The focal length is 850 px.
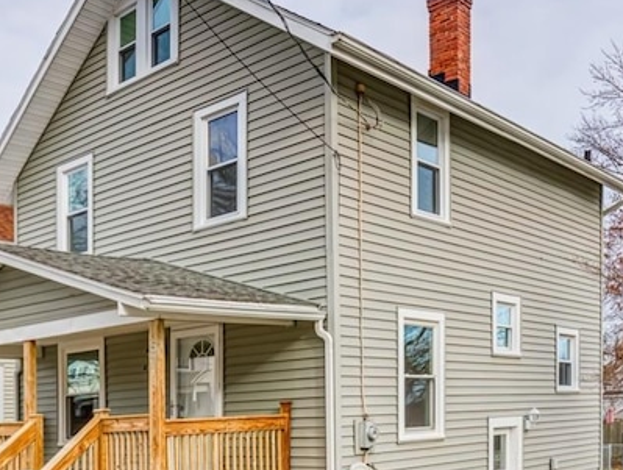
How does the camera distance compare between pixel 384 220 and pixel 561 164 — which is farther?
pixel 561 164

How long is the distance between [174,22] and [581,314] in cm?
872

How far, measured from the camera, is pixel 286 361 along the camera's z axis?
33.3 ft

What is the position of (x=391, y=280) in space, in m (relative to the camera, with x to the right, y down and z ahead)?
(0.99, 0.57, 10.80)

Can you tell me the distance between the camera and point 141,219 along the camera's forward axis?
12227mm

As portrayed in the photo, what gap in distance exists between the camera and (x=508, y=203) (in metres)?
13.4

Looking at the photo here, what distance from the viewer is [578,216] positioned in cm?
1541

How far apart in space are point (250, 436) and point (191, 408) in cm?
184

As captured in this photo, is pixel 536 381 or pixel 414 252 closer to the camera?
pixel 414 252

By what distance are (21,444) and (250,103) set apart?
199 inches

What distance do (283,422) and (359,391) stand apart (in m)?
0.98

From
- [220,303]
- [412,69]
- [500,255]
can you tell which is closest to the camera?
[220,303]

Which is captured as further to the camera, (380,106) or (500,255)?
(500,255)

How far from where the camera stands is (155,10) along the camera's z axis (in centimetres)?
1243

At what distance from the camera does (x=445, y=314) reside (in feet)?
38.7

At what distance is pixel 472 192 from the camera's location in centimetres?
1254

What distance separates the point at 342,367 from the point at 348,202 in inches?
76.3

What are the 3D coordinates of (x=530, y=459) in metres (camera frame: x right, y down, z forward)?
(3.42, 3.54, 13.57)

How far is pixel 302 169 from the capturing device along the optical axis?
10.3m

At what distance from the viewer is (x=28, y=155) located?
1427cm

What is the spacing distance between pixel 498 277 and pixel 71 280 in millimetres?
6766

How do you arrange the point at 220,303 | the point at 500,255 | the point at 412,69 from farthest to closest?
1. the point at 500,255
2. the point at 412,69
3. the point at 220,303

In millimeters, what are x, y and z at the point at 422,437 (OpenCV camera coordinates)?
(1425, 2618, 11045)
